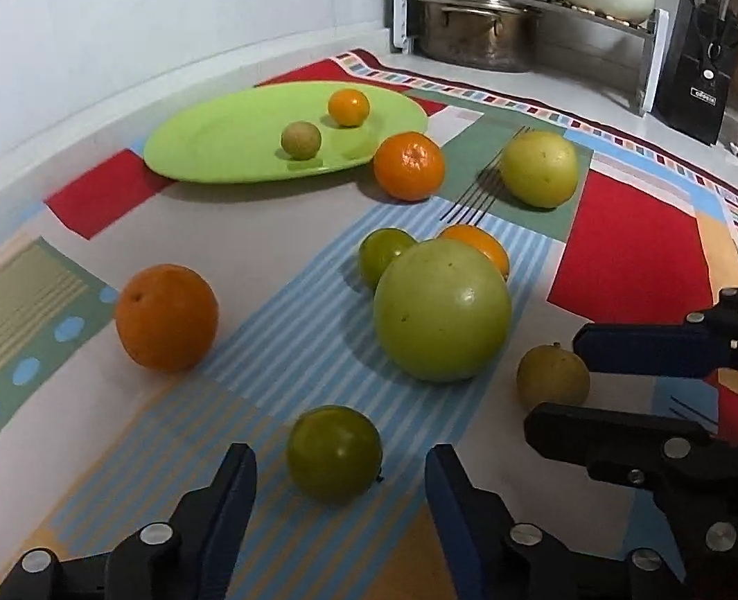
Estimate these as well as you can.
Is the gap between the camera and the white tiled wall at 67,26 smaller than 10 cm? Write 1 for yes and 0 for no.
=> 0
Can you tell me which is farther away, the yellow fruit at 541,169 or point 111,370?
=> That would be the yellow fruit at 541,169.
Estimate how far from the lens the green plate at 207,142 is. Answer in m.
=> Roughly 0.305 m from the viewpoint.
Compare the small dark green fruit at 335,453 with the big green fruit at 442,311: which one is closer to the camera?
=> The small dark green fruit is closer to the camera.
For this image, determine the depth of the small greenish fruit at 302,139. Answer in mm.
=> 266 mm or so.
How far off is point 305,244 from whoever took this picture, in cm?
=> Roughly 21.3 cm from the viewpoint.
